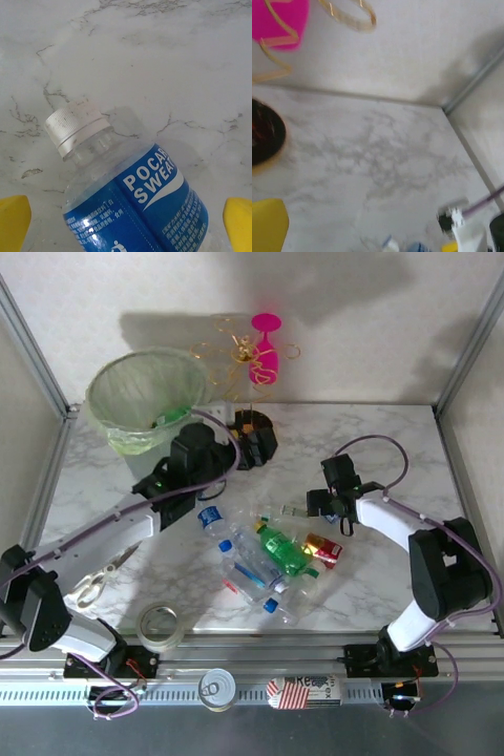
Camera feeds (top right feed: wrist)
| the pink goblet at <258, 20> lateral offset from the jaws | 20.5 cm to the left |
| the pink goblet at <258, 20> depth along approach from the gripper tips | 28.6 cm |
